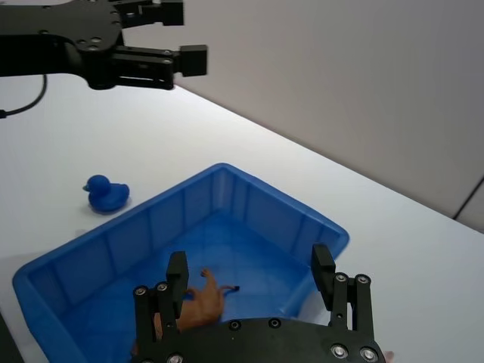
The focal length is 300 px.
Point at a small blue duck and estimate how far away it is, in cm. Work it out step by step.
Position in the image: (107, 194)
Opposite edges: (83, 187), (125, 204)
Apparent size = √((125 − 83)² + (204 − 187)²) = 45 px
Real size ≈ 5.5 cm
Depth = focal length × real size ÷ apparent size = 300 × 5.5 ÷ 45 = 36.7 cm
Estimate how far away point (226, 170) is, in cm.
36.4
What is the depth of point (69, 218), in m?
0.38
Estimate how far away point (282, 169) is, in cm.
51.2
